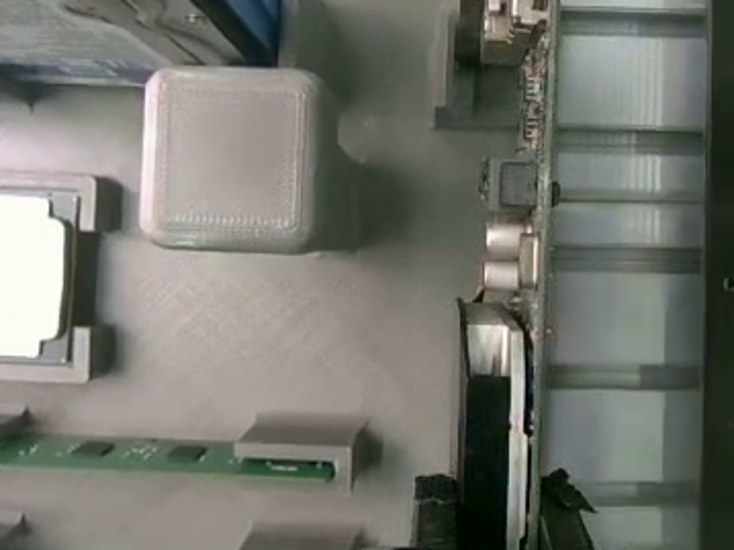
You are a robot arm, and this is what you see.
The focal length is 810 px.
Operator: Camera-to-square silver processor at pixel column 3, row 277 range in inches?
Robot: 10.3 inches.
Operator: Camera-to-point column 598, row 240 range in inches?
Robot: 10.4 inches.
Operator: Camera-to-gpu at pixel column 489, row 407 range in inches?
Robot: 5.4 inches.
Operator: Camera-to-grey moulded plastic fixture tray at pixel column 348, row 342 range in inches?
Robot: 10.6 inches.
